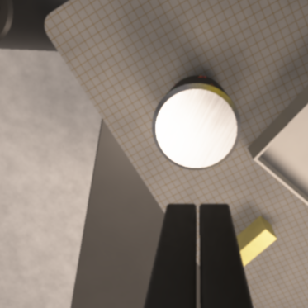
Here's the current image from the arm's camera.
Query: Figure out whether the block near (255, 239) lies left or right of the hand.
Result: Right, judging by the image.
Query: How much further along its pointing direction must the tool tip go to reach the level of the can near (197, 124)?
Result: About 11.3 centimeters along the axis.
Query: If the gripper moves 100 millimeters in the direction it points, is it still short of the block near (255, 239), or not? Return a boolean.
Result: True
